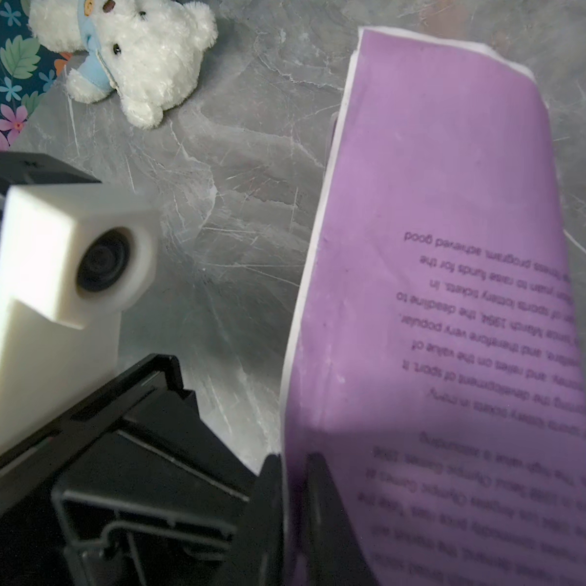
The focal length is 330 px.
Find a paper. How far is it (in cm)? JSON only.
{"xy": [435, 395], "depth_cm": 9.3}
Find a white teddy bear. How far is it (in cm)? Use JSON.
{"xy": [145, 41], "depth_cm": 36.6}
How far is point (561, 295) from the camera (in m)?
0.106
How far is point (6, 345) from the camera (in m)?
0.082
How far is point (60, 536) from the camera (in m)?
0.095
